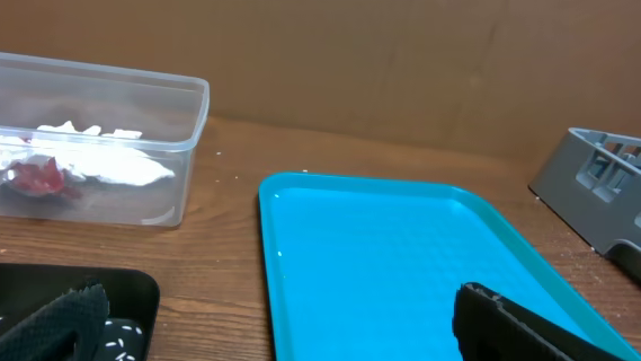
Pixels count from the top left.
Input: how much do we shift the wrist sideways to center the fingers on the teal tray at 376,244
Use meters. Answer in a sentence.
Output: The sideways correction needed to align the end effector with the teal tray at 376,244 is 0.101m to the right.
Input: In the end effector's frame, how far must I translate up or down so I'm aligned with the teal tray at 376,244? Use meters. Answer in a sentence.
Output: In the tool frame, the vertical correction needed to align with the teal tray at 376,244 is 0.173m down.
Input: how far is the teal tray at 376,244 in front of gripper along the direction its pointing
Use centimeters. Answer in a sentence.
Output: The teal tray at 376,244 lies ahead of the gripper tips, along the gripper axis, by 24.3cm.
